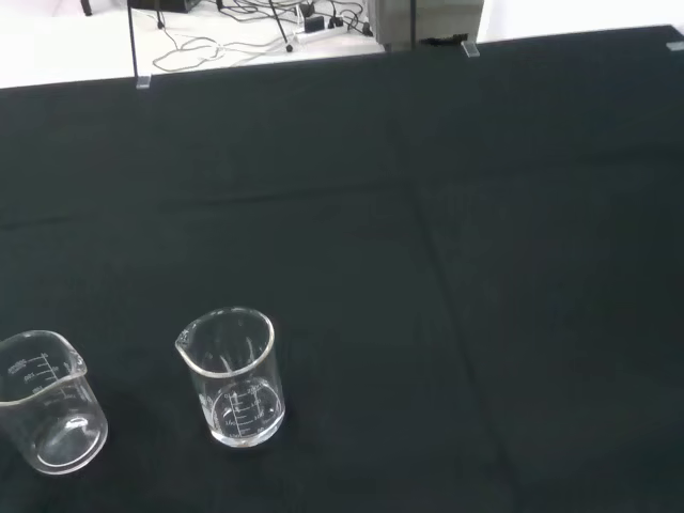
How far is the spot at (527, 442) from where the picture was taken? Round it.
roughly 20 in
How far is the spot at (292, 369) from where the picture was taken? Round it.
roughly 22 in
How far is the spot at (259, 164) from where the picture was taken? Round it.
roughly 32 in
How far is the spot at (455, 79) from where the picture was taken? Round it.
roughly 37 in
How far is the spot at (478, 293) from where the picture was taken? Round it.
roughly 25 in
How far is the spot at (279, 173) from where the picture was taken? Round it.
roughly 31 in
